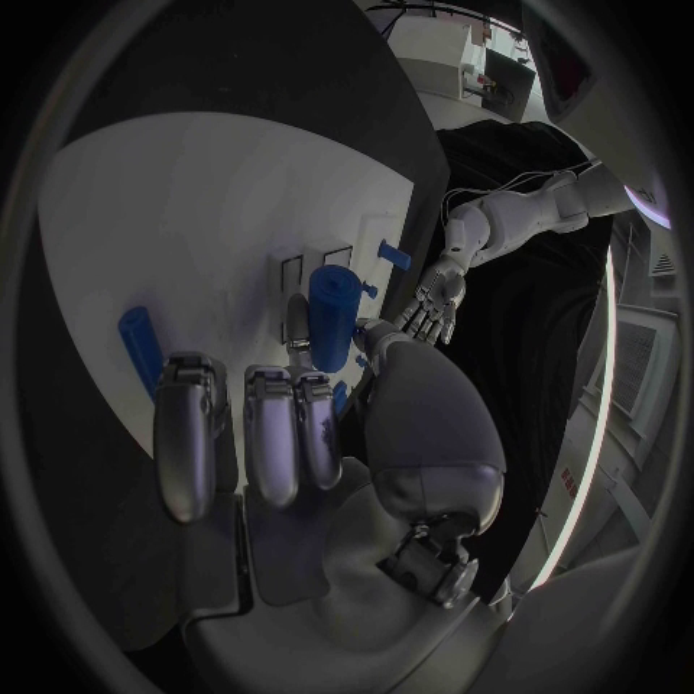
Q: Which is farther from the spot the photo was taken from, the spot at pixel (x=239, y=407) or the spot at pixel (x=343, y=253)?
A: spot at pixel (x=343, y=253)
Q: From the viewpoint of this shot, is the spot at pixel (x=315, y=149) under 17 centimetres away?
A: Yep.
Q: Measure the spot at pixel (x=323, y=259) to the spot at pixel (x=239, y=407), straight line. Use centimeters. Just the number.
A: 11.9
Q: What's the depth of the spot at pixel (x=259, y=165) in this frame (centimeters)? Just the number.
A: 7.9
